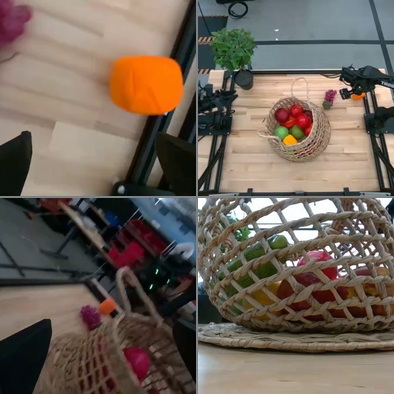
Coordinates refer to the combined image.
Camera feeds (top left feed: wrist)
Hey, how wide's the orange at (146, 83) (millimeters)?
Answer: Roughly 72 mm.
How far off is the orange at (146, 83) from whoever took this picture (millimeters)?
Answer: The depth is 174 mm.
